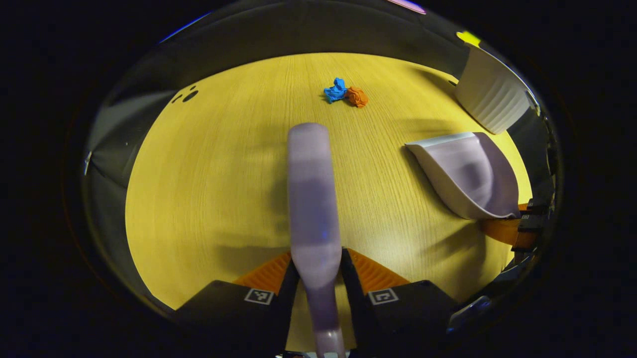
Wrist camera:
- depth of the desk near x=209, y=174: 0.18 m
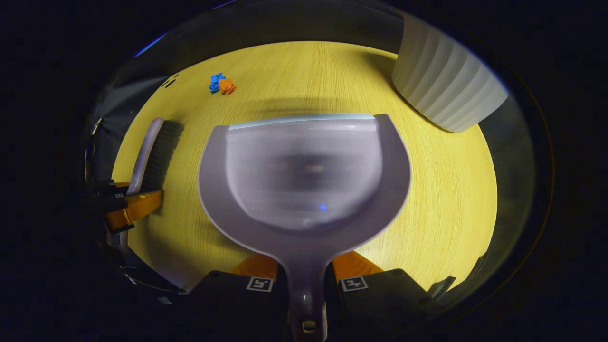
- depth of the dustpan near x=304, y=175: 0.15 m
